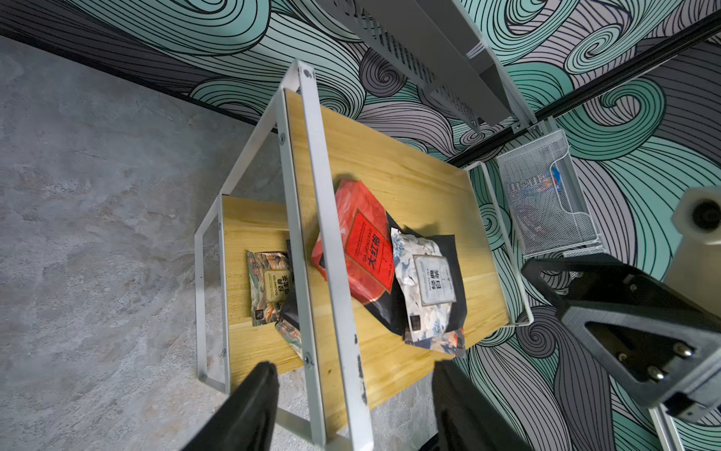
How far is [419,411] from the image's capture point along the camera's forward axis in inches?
24.92

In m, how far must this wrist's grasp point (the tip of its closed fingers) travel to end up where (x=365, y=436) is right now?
0.040

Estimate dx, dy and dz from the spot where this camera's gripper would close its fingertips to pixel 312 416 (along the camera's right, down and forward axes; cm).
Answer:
(-2.2, 4.1, 3.6)

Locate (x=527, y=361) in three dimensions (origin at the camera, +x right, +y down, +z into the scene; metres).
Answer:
(0.484, 0.348, 0.712)

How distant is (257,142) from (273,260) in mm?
143

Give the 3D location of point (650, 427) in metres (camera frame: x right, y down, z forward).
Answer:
(0.639, 0.398, 0.543)

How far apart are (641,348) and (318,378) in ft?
0.781

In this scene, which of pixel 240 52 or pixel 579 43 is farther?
pixel 579 43

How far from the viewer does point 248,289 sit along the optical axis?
0.287 metres

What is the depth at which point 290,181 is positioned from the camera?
161mm

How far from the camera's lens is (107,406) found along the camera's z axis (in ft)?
0.984

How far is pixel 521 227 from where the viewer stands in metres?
0.670

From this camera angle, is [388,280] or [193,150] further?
[193,150]

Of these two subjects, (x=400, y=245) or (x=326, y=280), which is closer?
(x=326, y=280)

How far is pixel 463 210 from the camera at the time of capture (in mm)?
322

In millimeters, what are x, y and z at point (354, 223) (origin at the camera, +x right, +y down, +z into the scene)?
(-1, -4, 172)

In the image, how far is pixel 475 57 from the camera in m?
0.462

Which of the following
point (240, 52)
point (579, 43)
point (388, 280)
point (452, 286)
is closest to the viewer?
point (388, 280)

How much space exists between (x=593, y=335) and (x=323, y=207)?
217 mm

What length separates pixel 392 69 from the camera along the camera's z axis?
523 millimetres

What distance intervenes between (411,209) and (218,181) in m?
0.381

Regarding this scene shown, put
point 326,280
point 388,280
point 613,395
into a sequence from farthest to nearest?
point 613,395
point 388,280
point 326,280

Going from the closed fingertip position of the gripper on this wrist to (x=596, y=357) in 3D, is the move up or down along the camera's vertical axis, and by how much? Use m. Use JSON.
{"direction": "down", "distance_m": 0.038}

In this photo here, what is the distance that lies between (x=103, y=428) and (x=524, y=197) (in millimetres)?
876

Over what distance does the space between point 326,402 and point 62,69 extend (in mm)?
551

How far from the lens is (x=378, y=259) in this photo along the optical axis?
17.9cm

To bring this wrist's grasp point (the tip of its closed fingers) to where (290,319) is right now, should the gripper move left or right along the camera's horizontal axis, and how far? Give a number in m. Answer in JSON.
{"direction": "left", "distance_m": 0.076}
